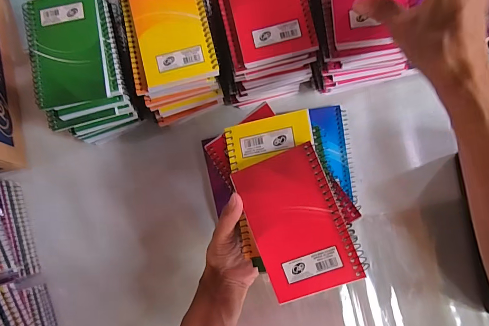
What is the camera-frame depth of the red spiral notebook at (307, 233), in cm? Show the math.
Opposite edges: (272, 156), (323, 290)
Real size across the view: about 13.1 cm
Apparent size = sqrt((323 - 272)^2 + (290 - 156)^2) = 143 px
Focal length: about 330 px
Distance = focal length * real size / apparent size = 330 * 13.1 / 143 = 30.2 cm
